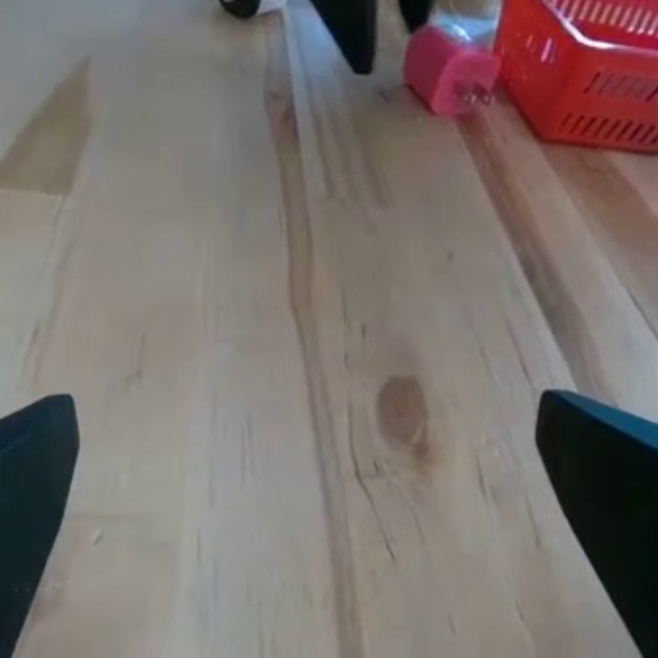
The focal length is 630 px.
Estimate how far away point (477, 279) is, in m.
0.247
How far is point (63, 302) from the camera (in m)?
0.204
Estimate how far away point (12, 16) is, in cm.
33.8
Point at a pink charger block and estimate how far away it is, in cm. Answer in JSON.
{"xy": [450, 65], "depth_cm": 32.4}
